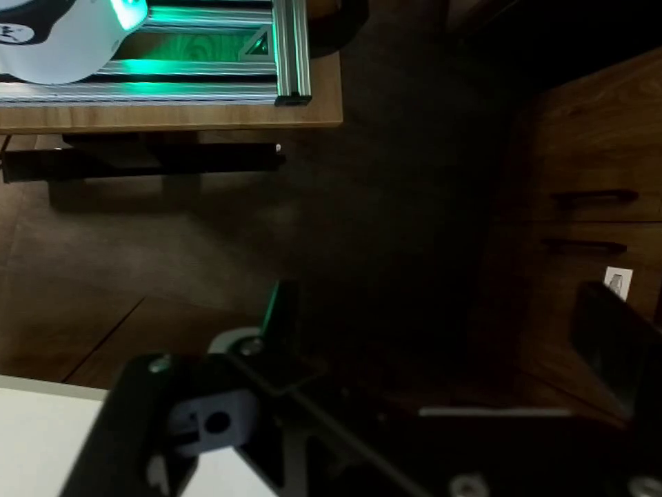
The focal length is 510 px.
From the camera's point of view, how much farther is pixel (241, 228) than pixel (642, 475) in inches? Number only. 54.1
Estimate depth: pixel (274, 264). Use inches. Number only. 58.0
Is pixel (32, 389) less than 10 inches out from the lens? no
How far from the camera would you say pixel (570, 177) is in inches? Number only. 49.3
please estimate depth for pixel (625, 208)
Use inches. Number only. 41.3
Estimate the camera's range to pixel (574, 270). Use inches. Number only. 45.7
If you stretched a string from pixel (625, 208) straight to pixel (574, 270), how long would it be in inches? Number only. 7.2
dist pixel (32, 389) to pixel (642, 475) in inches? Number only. 22.7
